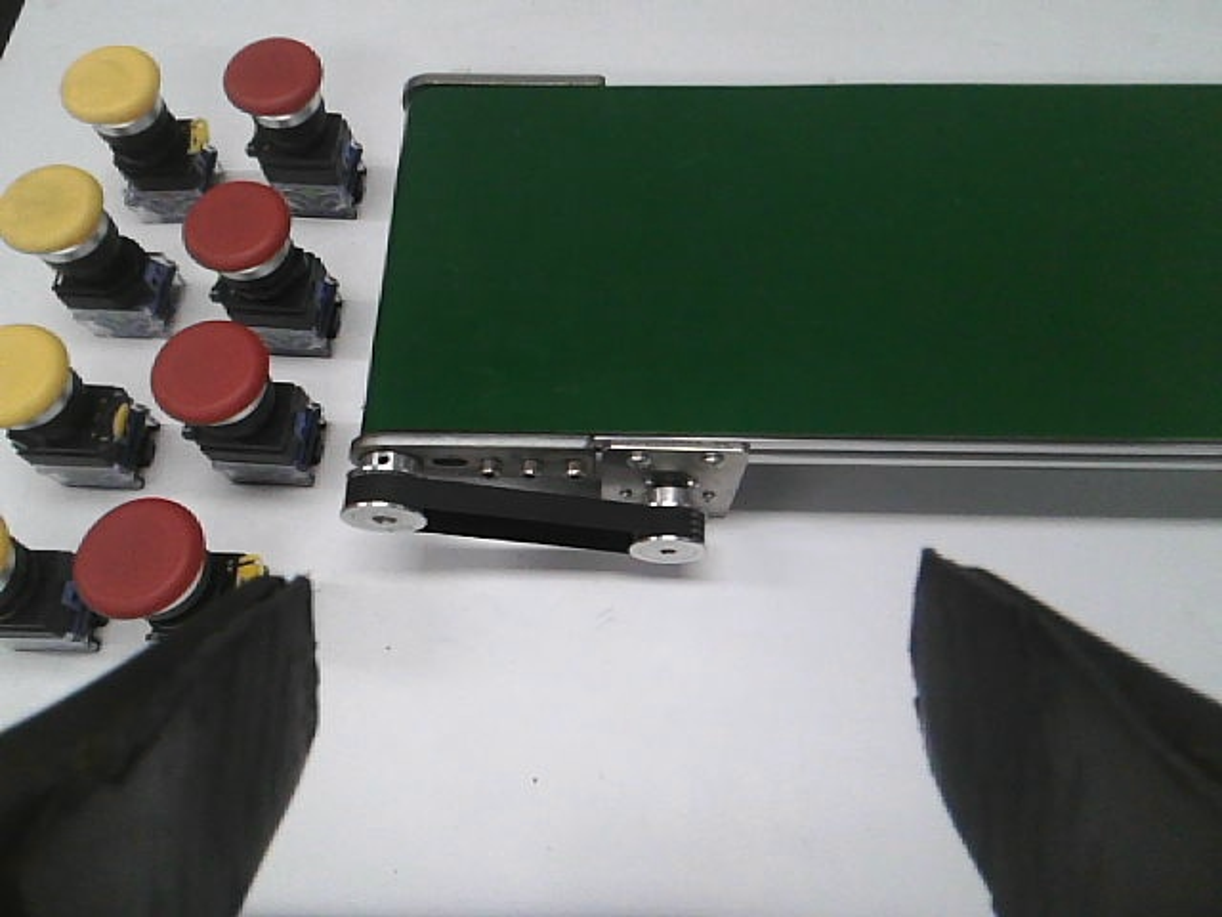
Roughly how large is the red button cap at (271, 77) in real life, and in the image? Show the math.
True size ≈ 3.7 cm
Endpoints: (224, 77), (321, 77)
Apparent size = 321 − 224 = 97 px
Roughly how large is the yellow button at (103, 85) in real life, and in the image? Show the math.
True size ≈ 3.7 cm
Endpoints: (62, 85), (159, 85)
Apparent size = 159 − 62 = 97 px
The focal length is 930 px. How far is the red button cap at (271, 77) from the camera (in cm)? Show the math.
Distance = focal length × true size ÷ apparent size = 930 × 3.7 ÷ 97 = 35.5 cm
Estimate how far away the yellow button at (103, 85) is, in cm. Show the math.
Distance = focal length × true size ÷ apparent size = 930 × 3.7 ÷ 97 = 35.5 cm
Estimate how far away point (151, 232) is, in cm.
42.7
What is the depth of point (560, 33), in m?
0.476
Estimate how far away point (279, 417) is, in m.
0.345
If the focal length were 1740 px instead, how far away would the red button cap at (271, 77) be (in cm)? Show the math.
Distance = focal length × true size ÷ apparent size = 1740 × 3.7 ÷ 97 = 66.4 cm
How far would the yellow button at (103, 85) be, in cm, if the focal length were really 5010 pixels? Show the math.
Distance = focal length × true size ÷ apparent size = 5010 × 3.7 ÷ 97 = 191.1 cm
